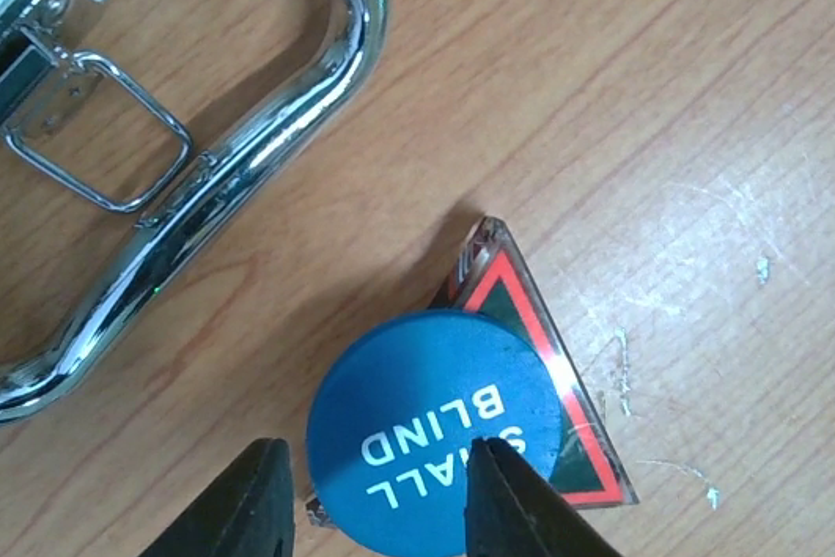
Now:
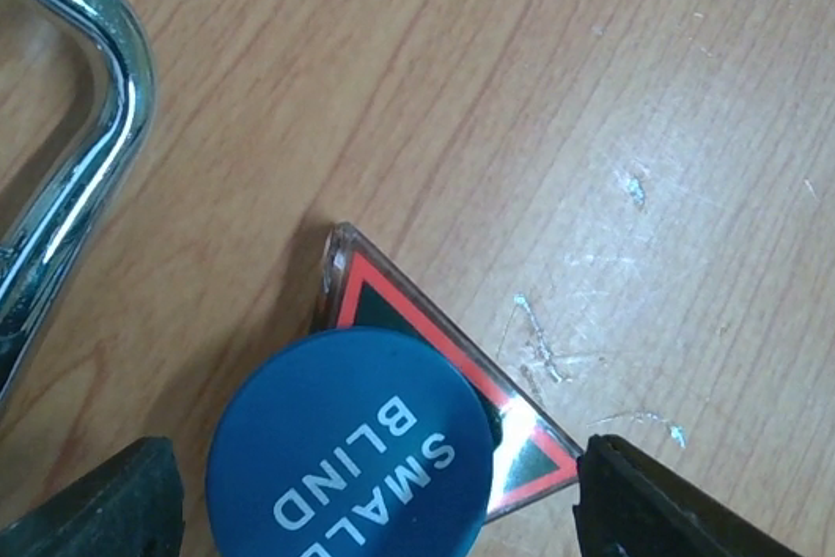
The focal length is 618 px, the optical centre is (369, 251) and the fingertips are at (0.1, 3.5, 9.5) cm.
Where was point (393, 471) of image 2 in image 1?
[469, 445]
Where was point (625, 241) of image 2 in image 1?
[733, 312]
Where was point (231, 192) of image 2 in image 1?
[406, 159]
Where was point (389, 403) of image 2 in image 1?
[485, 389]
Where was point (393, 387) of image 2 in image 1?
[494, 377]
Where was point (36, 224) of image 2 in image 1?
[242, 145]
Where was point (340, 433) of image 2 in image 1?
[437, 400]
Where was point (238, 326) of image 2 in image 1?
[373, 277]
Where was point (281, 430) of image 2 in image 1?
[390, 381]
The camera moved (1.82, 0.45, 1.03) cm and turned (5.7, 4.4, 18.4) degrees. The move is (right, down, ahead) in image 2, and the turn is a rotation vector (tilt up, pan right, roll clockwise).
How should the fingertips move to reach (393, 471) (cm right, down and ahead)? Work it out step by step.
In image 1: (469, 445)
Lens distortion: small
Without the rotation = (469, 445) rotated by (-5.7, -4.4, -18.4) degrees = (491, 475)
Disparity in x = 491 − 393 = 98 px
Pixels from centre = 491 − 369 = 122 px
Depth = (focal length × move right − pixels from centre × move ahead) / disparity = (618 × 1.82 − 122 × 1.03) / 98 = (1124.76 − 125.66) / 98 = 999.1 / 98 = 10.2 cm
Right of the camera = (x − centre x) × depth / focal length = (393 − 369) × 10.2 / 618 = 0.4 cm
Down from the camera = (y − centre y) × depth / focal length = (471 − 251) × 10.2 / 618 = 3.6 cm
Offset = (right, down, depth) − fingertips = (0.4, 3.6, 10.2) − (0.1, 3.5, 9.5) = (0.3, 0.1, 0.7) cm
Would the fingertips close on that exact spot? yes
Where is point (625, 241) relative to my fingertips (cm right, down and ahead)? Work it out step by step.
In image 1: (733, 312)
Lens distortion: small
Without the rotation = (733, 312) rotated by (-5.7, -4.4, -18.4) degrees = (684, 263)
Disparity in x = 684 − 625 = 59 px
Pixels from centre = 684 − 369 = 315 px
Depth = (focal length × move right − pixels from centre × move ahead) / disparity = (618 × 1.82 − 315 × 1.03) / 59 = (1124.76 − 324.45) / 59 = 800.31 / 59 = 13.6 cm
Right of the camera = (x − centre x) × depth / focal length = (625 − 369) × 13.6 / 618 = 5.6 cm
Down from the camera = (y − centre y) × depth / focal length = (241 − 251) × 13.6 / 618 = -0.2 cm
Offset = (right, down, depth) − fingertips = (5.6, -0.2, 13.6) − (0.1, 3.5, 9.5) = (5.5, -3.7, 4.1) cm
Would the fingertips close on that exact spot? no
